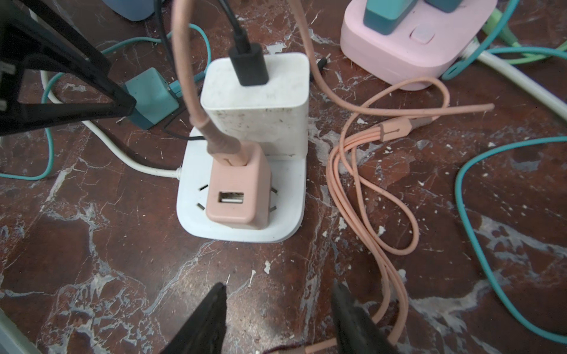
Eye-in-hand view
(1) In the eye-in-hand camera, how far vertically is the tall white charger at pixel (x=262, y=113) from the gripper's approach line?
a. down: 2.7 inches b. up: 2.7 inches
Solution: b.
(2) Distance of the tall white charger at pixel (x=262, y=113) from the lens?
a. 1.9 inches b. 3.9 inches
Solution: b.
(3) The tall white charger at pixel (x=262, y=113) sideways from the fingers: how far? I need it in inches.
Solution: left: 0.2 inches
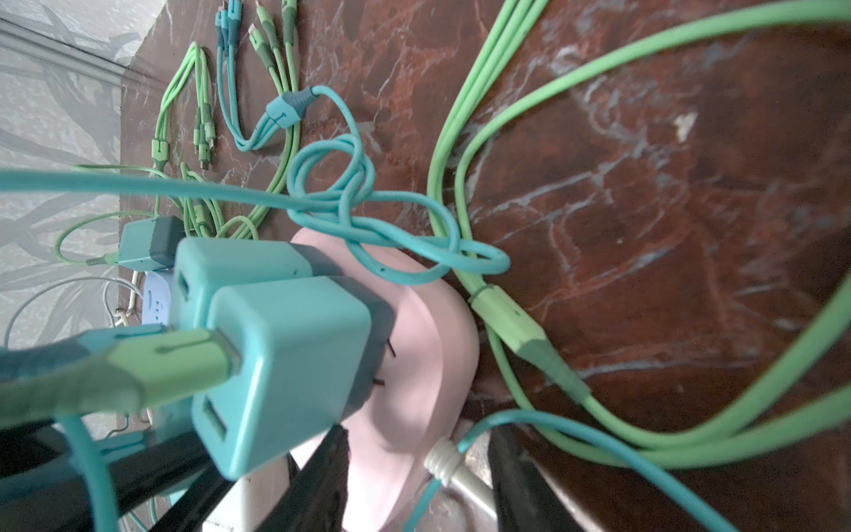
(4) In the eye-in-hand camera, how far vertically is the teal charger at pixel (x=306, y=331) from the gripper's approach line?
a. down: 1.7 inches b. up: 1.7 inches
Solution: b.
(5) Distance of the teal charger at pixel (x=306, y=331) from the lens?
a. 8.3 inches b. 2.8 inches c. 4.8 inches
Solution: b.
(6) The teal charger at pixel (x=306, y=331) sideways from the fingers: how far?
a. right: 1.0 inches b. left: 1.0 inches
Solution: b.
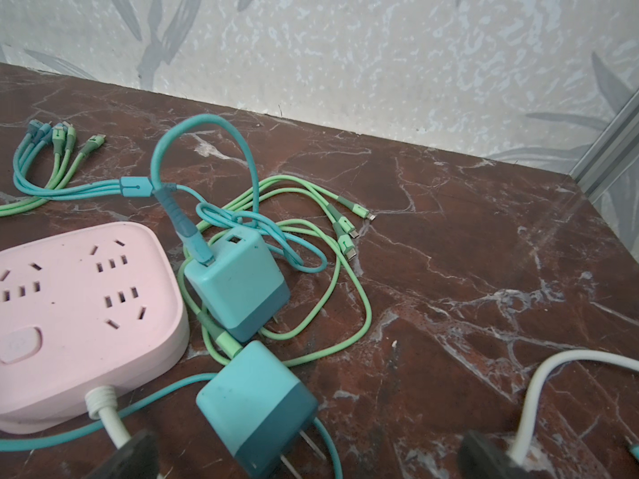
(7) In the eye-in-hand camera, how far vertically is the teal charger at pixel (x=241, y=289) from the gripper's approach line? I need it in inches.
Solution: up: 0.4 inches
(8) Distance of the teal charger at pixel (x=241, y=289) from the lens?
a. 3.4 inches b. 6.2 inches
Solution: b.
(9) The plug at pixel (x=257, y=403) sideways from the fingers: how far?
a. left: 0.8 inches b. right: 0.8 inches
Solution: a.
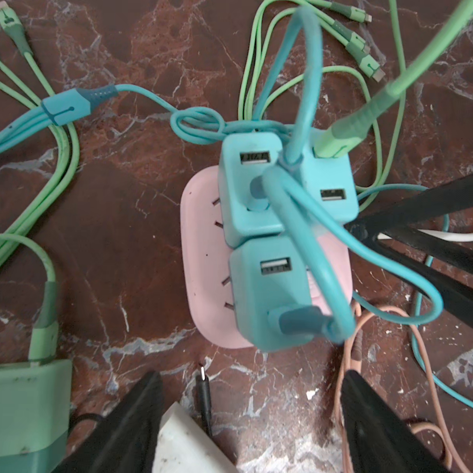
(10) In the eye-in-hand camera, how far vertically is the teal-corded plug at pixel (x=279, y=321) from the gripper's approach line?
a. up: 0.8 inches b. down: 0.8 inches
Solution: a.
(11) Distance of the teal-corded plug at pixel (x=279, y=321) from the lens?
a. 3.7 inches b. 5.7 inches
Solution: a.
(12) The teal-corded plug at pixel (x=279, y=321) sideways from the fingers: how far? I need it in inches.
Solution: right: 0.4 inches
